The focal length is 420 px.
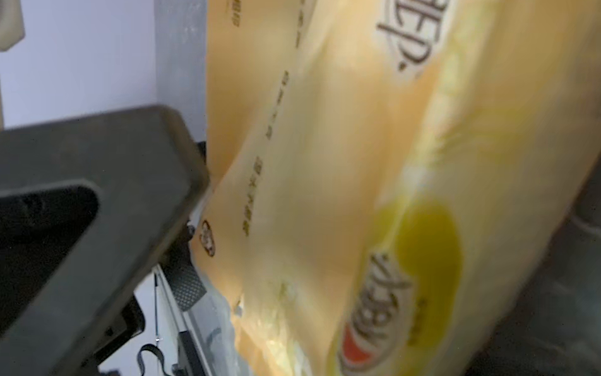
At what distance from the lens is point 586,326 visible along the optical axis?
72mm

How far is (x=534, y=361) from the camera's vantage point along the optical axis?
81mm

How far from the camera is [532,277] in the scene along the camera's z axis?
0.079 meters

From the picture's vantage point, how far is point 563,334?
0.075m

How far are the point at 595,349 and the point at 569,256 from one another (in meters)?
0.013

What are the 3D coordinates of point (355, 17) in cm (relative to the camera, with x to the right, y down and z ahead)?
(0.9, -2.6, 6.9)

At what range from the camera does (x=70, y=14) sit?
1.575 ft

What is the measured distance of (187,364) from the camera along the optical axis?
37.9 centimetres

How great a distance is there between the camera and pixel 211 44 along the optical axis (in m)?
0.121

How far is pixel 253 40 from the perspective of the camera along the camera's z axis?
4.24 inches

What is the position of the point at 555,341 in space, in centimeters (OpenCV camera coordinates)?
(4.3, 2.4, 7.7)

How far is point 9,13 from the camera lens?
13.2cm

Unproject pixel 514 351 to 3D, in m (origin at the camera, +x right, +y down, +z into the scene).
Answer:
(0.039, 0.028, 0.084)

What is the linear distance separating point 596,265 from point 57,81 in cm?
56.0

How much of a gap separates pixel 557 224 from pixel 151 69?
21.02 inches
